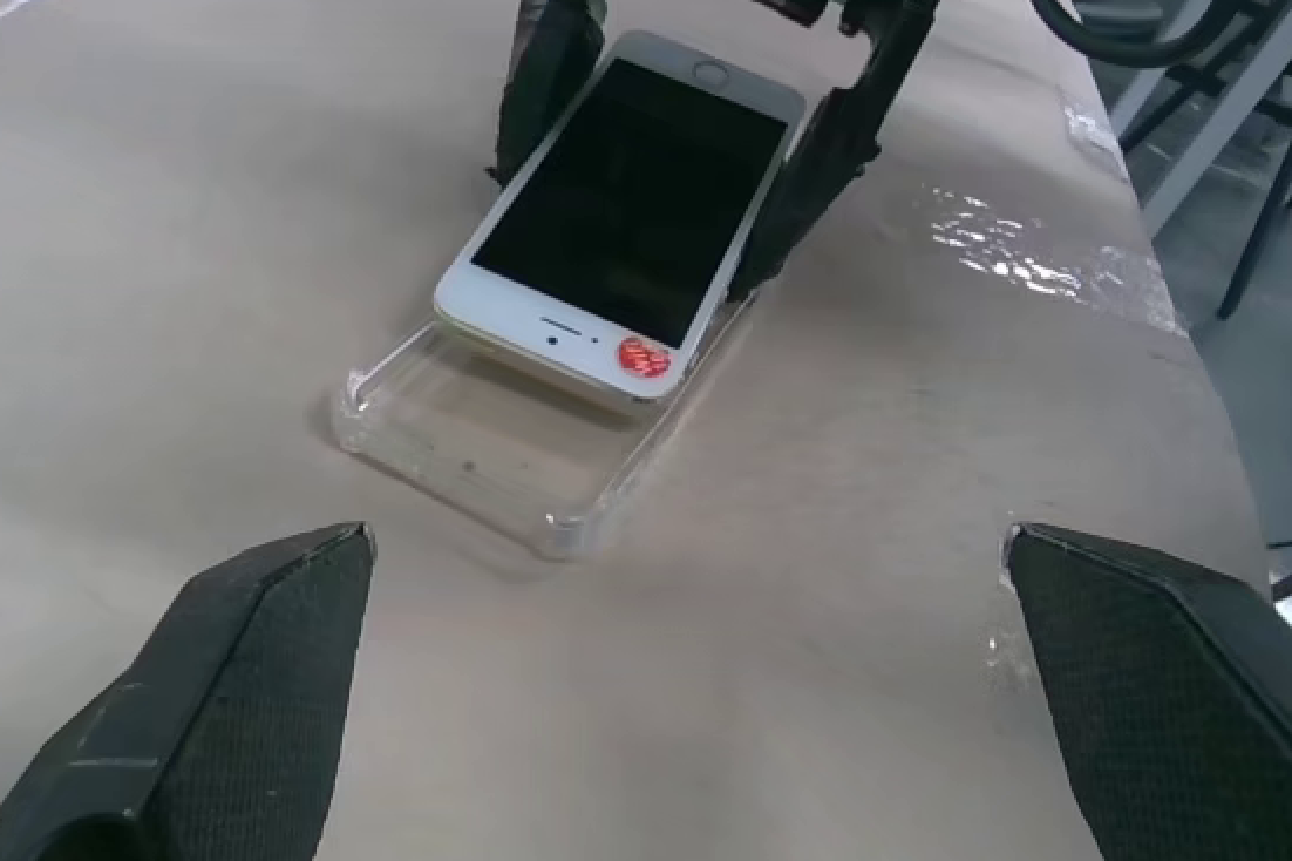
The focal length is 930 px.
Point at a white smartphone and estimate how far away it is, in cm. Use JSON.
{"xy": [594, 273], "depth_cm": 20.1}
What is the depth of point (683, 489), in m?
0.184
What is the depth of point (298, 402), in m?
0.178
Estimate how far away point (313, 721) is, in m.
0.082
